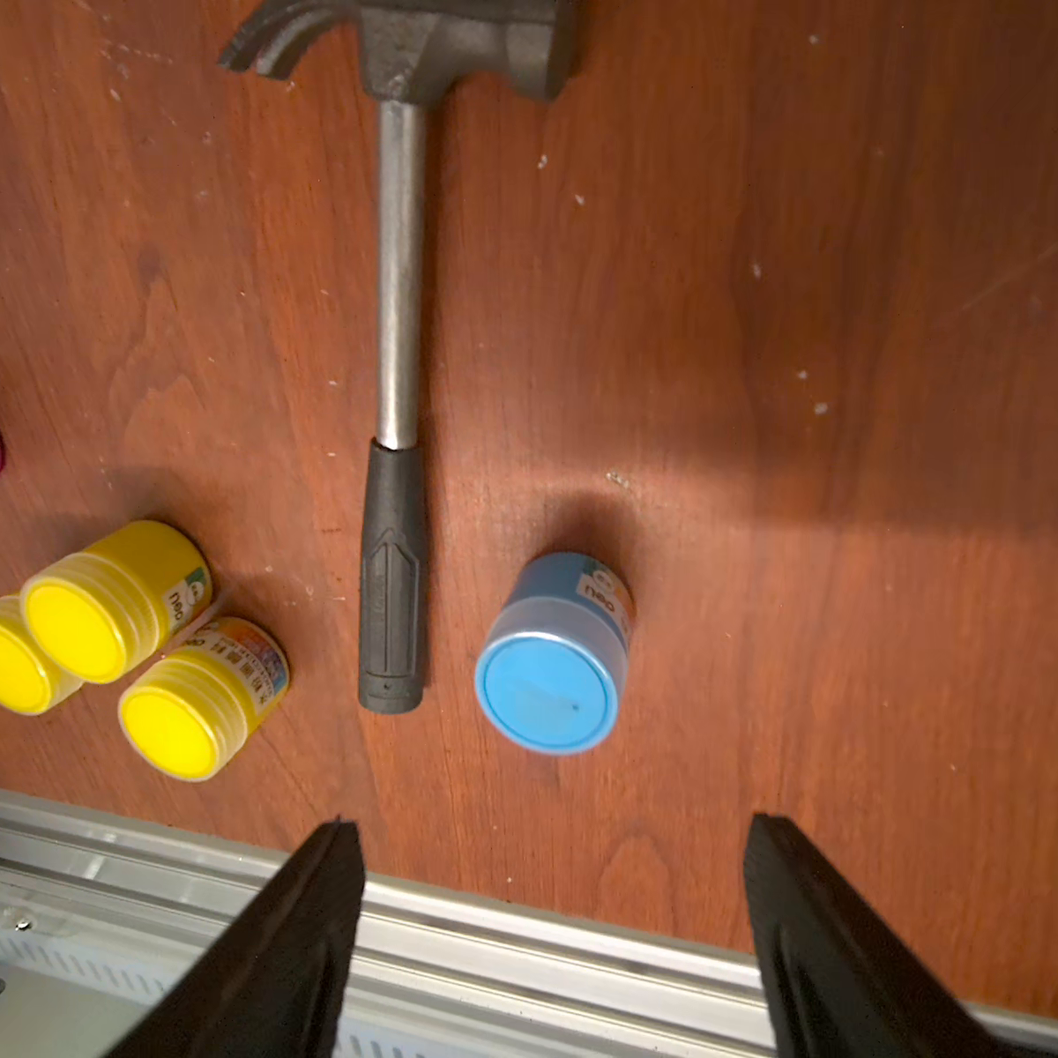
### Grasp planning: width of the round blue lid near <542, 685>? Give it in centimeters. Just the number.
3.1

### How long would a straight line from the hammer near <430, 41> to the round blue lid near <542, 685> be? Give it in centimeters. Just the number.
11.4

